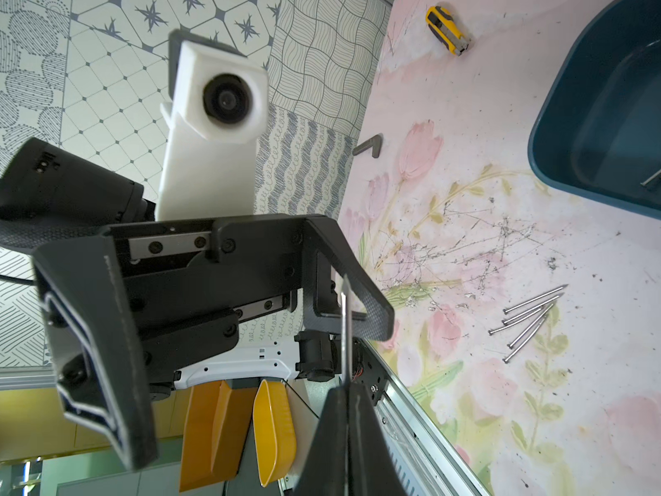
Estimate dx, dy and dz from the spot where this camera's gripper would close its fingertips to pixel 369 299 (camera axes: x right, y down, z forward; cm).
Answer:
(1.3, -2.6, 3.6)

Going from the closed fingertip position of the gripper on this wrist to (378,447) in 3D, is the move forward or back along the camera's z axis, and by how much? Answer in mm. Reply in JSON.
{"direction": "back", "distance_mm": 28}

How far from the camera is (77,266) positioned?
10.0cm

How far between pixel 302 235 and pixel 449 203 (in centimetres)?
34.3

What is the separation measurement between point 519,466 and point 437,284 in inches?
8.86

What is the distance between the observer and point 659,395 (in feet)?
0.729

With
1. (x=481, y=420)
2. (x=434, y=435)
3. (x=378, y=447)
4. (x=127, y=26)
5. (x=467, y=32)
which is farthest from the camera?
(x=127, y=26)

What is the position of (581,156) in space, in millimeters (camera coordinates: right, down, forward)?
(271, -92, 283)

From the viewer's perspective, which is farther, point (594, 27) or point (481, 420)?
point (481, 420)

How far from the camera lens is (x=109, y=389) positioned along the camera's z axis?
0.075 metres

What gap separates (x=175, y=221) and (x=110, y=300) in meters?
0.065

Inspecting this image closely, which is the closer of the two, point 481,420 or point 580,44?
point 580,44

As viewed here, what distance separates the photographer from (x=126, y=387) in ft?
0.249

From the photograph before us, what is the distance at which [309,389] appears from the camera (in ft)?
2.551

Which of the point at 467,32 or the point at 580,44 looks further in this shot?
the point at 467,32

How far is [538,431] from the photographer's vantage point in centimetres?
29.6

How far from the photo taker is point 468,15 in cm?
45.1

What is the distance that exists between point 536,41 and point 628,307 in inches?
12.56

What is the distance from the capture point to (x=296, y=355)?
539 mm

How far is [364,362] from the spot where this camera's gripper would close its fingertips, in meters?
0.510

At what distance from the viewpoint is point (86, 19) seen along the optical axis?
0.515 meters

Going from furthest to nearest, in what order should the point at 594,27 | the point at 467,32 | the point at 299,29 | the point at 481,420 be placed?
the point at 299,29 → the point at 467,32 → the point at 481,420 → the point at 594,27

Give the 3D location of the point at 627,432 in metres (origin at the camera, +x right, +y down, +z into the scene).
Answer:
(0.265, 0.154, 0.237)

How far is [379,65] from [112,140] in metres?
0.615

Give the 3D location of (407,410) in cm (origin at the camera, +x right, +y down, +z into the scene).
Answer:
(13.1, 25.4, 46.5)

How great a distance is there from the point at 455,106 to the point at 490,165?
136mm

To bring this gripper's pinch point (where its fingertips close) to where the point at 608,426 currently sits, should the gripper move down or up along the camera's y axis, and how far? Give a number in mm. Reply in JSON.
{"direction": "down", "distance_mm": 106}
